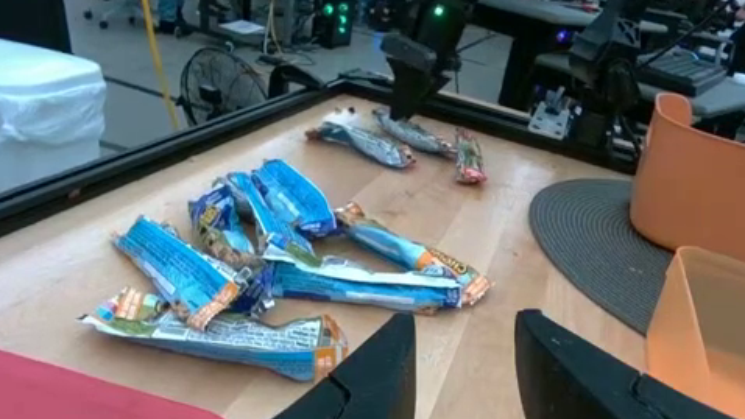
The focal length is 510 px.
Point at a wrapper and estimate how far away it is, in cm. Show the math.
Position in the image: (409, 254)
Opposite edges: (337, 210), (483, 294)
Apparent size = √((483 - 337)² + (294 - 210)²) = 168 px
True size ≈ 12.8 cm
Depth = focal length × true size / apparent size = 510 × 12.8 / 168 = 38.9 cm
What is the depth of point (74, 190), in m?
0.372
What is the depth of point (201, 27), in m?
3.478
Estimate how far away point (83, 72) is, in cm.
128.0
